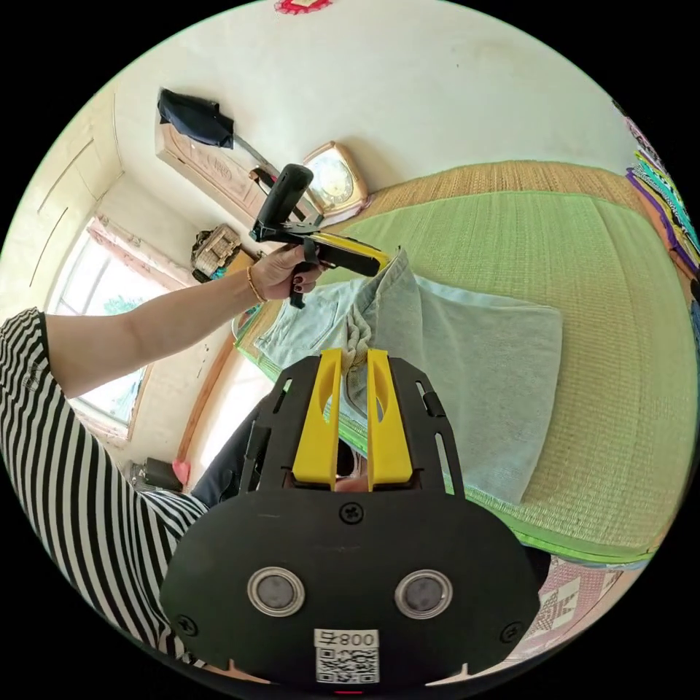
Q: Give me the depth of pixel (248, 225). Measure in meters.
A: 1.52 m.
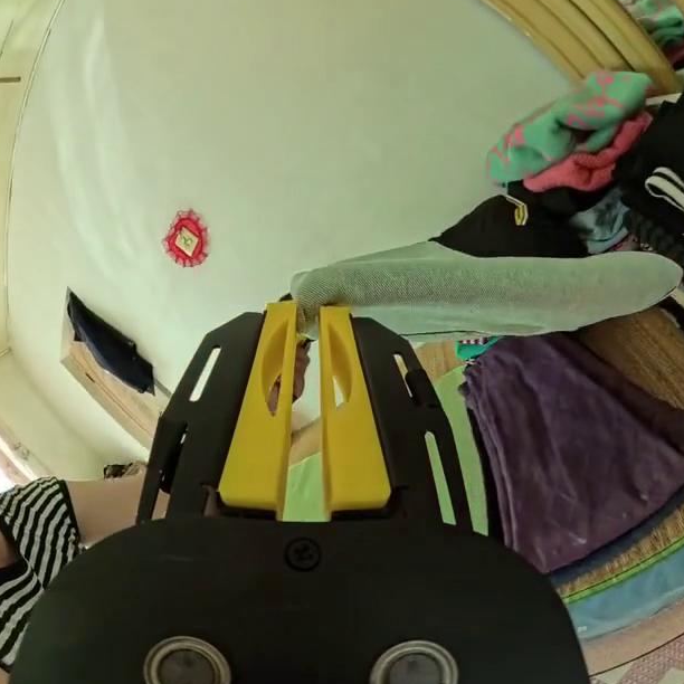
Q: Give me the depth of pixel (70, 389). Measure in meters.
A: 2.13 m.
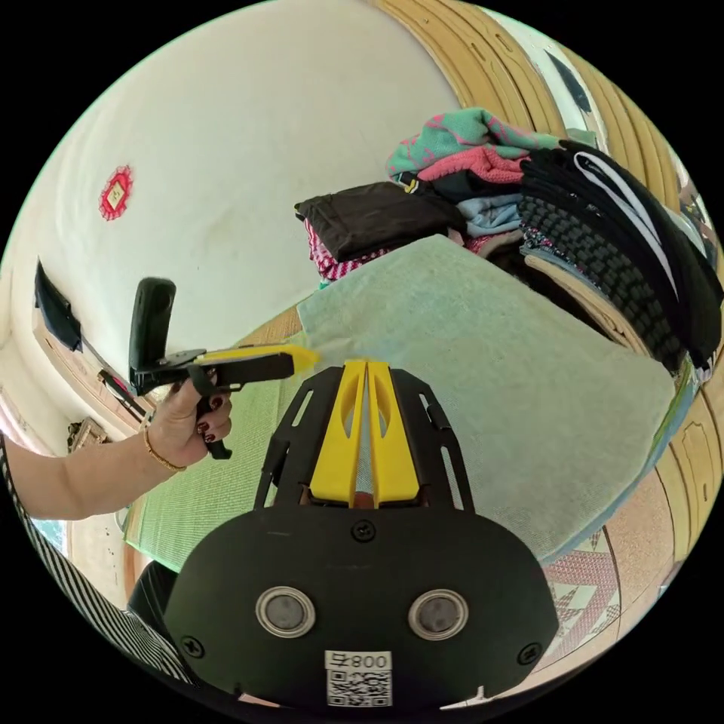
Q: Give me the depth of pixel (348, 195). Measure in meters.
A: 0.47 m.
